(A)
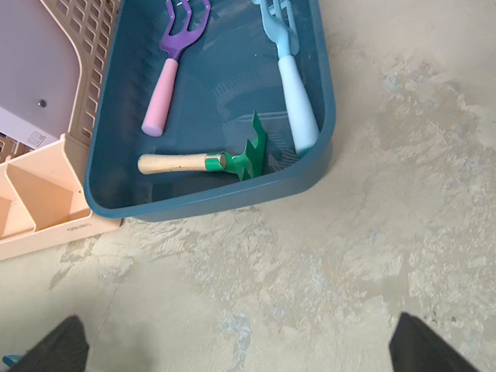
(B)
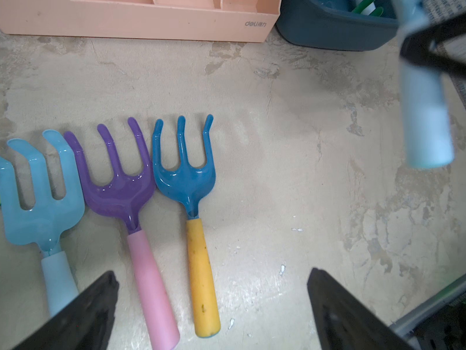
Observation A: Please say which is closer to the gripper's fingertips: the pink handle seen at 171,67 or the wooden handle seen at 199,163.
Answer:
The wooden handle
